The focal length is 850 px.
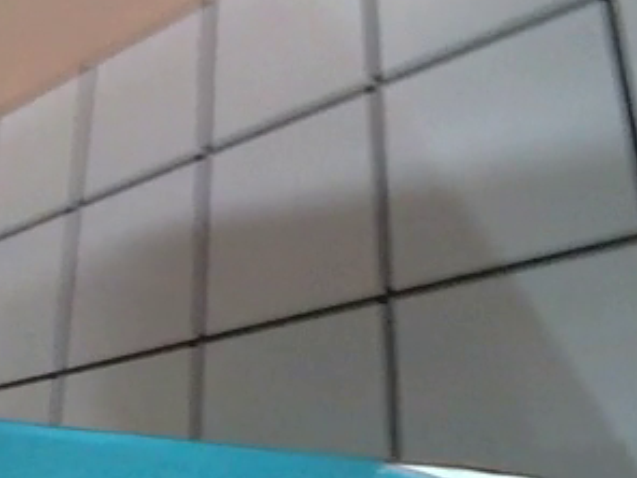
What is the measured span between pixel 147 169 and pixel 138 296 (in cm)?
7.4

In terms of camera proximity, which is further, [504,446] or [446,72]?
[446,72]

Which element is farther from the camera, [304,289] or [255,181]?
[255,181]

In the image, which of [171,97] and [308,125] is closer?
[308,125]

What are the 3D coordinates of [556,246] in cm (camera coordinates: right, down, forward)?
(8.3, 0.3, 31.1)

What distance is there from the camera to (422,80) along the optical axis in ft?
1.21

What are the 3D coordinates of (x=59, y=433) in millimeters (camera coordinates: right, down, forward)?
(-75, 56, 238)

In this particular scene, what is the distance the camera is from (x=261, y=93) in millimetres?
425

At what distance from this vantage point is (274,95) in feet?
1.38

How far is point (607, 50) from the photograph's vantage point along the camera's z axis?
32.6 cm

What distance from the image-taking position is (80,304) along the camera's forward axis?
0.45 meters

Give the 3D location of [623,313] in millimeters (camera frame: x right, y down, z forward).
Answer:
(99, 25, 290)

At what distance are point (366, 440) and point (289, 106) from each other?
0.17 metres

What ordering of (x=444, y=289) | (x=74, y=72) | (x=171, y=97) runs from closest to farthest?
(x=444, y=289) < (x=171, y=97) < (x=74, y=72)

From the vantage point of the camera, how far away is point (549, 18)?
0.35 m

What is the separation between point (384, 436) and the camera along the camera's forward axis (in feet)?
1.06

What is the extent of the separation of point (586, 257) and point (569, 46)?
8.5 centimetres

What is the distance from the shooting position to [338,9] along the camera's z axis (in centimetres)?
41.3

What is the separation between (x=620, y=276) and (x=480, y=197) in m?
0.06

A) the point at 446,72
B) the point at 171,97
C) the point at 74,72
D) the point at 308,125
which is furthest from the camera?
the point at 74,72

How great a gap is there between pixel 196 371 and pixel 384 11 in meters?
0.18

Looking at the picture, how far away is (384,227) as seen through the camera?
0.36 m

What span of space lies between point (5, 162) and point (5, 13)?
10.8 cm
